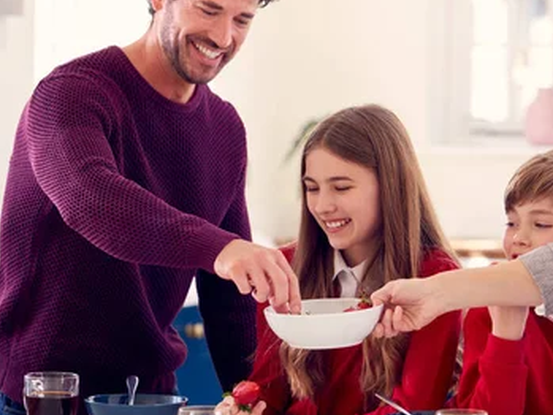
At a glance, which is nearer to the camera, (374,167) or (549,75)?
(374,167)

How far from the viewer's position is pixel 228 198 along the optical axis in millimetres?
2980

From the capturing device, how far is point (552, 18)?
6.94 metres

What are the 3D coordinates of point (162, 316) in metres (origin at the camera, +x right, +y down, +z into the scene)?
(-0.21, 0.20, 2.85)

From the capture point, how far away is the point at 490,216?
6799 millimetres

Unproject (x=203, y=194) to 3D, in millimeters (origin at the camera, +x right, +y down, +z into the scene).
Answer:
(-137, -25, 2893)

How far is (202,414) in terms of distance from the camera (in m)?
2.16

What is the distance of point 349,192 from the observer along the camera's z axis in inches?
113

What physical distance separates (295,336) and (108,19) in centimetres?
310

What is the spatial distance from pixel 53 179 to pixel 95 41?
2621mm

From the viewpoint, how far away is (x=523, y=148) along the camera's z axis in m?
6.79

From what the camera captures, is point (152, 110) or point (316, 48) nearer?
point (152, 110)

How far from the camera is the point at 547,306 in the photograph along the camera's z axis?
7.70 ft

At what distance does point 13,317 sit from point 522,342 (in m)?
0.91

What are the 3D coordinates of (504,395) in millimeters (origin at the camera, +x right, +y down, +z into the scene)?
(362, 298, 2434)

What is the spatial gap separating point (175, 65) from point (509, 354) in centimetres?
81

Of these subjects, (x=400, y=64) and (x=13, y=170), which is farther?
(x=400, y=64)

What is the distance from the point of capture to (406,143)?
9.74 feet

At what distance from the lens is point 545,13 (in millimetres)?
6950

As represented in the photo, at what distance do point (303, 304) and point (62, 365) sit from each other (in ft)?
1.51

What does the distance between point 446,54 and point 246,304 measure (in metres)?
4.18
